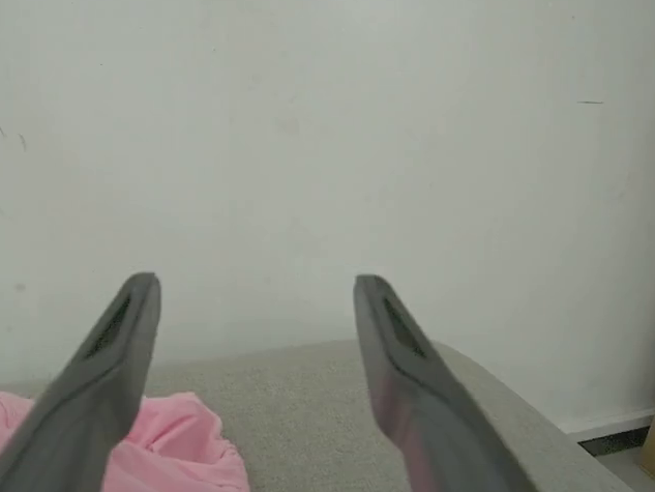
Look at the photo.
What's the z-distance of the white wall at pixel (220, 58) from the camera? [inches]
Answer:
Close to 18.6 inches.
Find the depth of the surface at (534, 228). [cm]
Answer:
Somewhere near 69.1 centimeters.
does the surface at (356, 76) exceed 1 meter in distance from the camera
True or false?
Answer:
False
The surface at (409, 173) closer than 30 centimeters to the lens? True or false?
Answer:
False
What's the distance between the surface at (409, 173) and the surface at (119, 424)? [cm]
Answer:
Close to 53.9 centimeters.
